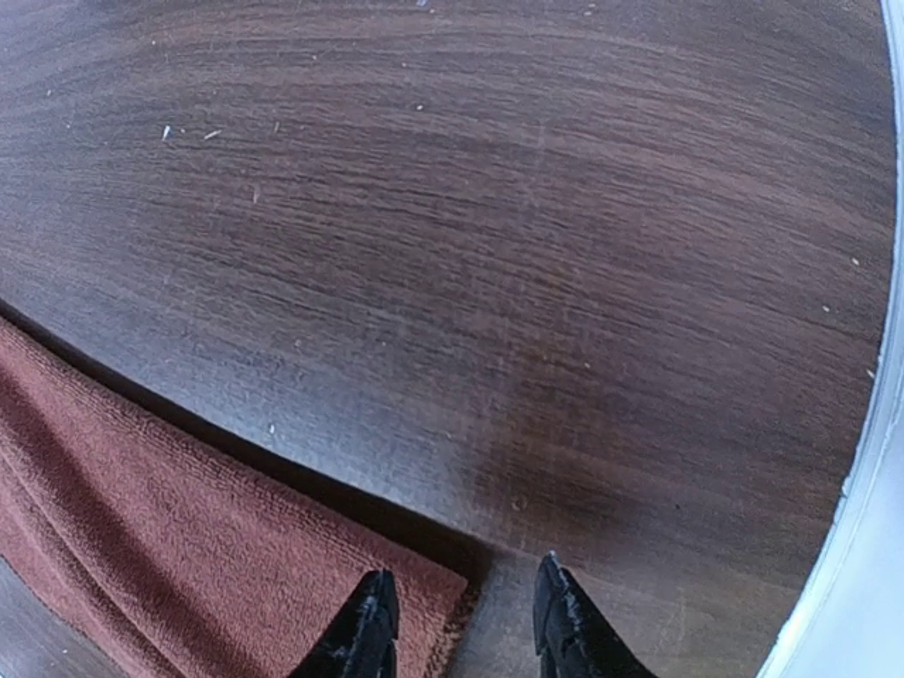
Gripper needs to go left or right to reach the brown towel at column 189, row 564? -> Left.
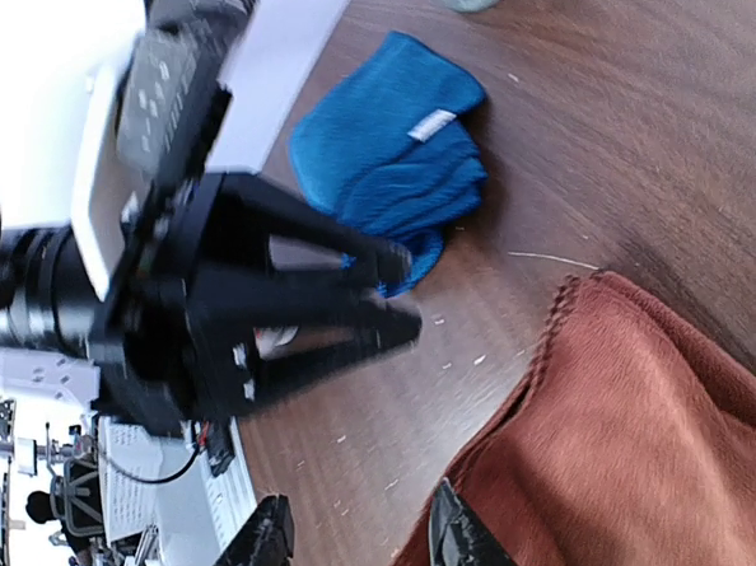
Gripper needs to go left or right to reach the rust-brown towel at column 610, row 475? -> Right.
